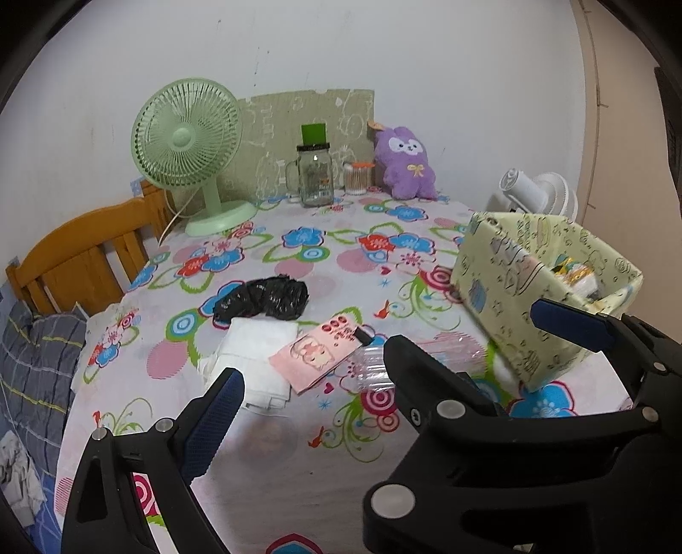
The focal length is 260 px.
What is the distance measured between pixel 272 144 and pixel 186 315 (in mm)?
489

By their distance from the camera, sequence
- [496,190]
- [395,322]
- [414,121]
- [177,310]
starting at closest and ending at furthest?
1. [395,322]
2. [177,310]
3. [414,121]
4. [496,190]

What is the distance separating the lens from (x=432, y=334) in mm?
240

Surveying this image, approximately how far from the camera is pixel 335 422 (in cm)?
17.6

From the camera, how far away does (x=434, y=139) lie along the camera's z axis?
24.88 inches

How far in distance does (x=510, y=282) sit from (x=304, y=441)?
7.90 inches

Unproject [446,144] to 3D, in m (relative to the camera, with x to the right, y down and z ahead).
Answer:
(0.306, -0.460, 0.647)

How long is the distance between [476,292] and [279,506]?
0.248 meters

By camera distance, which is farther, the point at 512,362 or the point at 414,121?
the point at 414,121

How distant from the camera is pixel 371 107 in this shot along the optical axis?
549 millimetres

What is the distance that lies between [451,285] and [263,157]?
1.792ft

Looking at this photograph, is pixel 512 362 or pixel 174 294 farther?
pixel 174 294

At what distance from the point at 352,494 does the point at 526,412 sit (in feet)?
0.489

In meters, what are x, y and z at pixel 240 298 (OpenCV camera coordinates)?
(-0.104, 0.001, 0.249)

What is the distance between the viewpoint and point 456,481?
43 mm

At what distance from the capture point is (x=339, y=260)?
0.355 meters

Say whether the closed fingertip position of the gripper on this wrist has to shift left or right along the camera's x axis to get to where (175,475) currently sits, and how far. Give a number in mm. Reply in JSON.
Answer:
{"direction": "left", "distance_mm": 44}

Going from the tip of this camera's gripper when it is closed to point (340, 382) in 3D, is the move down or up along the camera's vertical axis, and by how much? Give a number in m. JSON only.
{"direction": "down", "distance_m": 0.033}

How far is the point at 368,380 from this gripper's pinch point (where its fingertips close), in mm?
66

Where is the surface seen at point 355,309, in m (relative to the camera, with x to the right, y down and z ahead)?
(0.012, 0.012, 0.274)

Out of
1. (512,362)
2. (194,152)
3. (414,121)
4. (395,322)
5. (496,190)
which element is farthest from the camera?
(496,190)

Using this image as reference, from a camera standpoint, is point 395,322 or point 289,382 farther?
point 395,322

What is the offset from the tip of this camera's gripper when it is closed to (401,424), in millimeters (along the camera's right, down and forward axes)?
(42, 57, 41)

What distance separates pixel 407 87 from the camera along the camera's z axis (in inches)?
20.64

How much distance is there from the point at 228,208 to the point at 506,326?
1.890ft

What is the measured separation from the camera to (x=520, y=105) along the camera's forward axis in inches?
22.74

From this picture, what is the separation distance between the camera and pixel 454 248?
0.375 m
